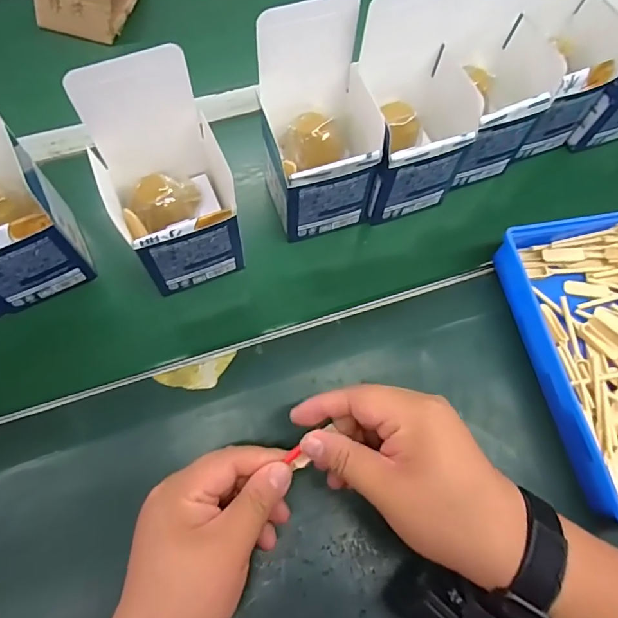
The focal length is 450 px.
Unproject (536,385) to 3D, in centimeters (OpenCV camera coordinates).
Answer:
(18.8, 6.2, 39.2)

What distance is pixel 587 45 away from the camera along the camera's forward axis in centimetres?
42.5

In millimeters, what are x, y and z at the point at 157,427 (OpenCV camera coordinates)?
(-123, 95, 371)

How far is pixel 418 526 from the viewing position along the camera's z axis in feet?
0.88

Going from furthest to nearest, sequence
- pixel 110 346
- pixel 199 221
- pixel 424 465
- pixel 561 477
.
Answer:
pixel 110 346 > pixel 561 477 > pixel 199 221 > pixel 424 465

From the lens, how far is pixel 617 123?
0.45 meters

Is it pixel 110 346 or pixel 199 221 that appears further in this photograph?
pixel 110 346

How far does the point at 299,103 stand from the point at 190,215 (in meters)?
0.14

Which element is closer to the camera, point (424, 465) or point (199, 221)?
point (424, 465)

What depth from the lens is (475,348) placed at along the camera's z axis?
0.40 metres

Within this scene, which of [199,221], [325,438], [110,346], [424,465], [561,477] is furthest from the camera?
[110,346]

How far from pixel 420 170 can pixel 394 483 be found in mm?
249

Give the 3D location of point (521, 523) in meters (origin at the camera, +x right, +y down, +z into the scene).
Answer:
(0.116, 0.116, 0.264)

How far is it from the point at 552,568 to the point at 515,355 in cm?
18.3

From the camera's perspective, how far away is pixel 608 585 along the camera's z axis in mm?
276

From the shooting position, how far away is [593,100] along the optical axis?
43.2 cm

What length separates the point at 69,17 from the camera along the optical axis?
0.50m

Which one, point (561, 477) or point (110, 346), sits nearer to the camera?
point (561, 477)

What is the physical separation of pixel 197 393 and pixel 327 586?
16.8cm

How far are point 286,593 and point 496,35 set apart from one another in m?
0.49

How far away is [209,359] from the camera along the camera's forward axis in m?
0.39

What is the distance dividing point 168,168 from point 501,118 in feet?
0.94

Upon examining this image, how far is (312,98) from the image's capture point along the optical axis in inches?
15.07
